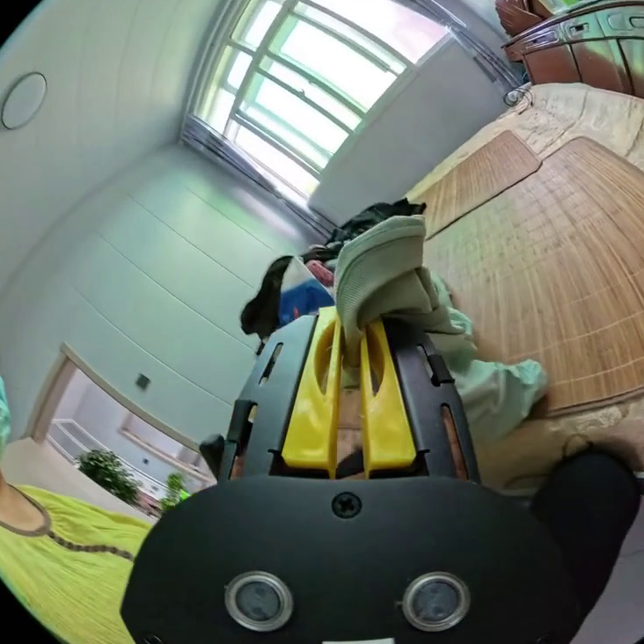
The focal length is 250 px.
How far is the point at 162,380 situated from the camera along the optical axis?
260.3 centimetres

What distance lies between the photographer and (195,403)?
106.10 inches

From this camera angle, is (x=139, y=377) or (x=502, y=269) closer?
(x=502, y=269)

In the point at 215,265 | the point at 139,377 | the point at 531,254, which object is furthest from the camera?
the point at 215,265

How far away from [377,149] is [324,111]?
93.8 cm

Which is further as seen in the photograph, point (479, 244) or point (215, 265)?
point (215, 265)

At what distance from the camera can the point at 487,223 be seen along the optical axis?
81.5cm

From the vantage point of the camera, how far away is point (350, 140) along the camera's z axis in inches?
110.10

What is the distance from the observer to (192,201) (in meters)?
3.374

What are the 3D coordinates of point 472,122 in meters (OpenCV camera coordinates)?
(1.665, -2.310, 1.931)

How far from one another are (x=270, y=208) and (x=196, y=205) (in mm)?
1241

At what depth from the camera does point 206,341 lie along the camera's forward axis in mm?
2973

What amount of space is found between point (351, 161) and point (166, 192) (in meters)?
2.907

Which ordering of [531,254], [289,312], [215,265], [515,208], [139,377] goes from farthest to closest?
[215,265] → [139,377] → [289,312] → [515,208] → [531,254]

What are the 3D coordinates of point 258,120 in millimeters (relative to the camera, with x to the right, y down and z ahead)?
(-1105, -3187, 3137)

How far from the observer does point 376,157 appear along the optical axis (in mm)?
2829

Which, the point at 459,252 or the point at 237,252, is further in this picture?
the point at 237,252

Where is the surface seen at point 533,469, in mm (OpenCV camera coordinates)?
(367, 266, 285)

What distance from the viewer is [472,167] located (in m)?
1.247

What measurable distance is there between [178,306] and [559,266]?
3.518m

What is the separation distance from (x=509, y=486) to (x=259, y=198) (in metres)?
4.590

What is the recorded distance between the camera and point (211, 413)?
2.738m

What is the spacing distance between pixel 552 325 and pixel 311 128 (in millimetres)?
3913
